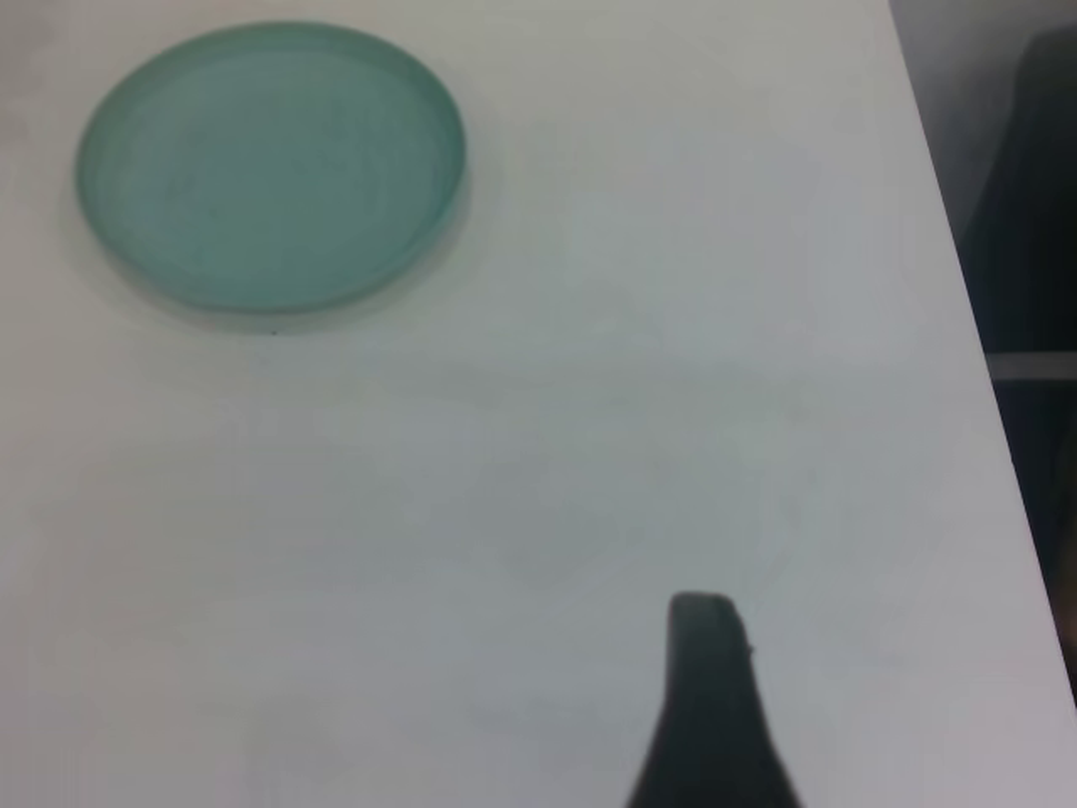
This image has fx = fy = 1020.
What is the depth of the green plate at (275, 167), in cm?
53.8
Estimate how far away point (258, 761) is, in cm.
40.7
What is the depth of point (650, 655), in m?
0.437
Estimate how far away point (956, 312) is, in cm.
53.6
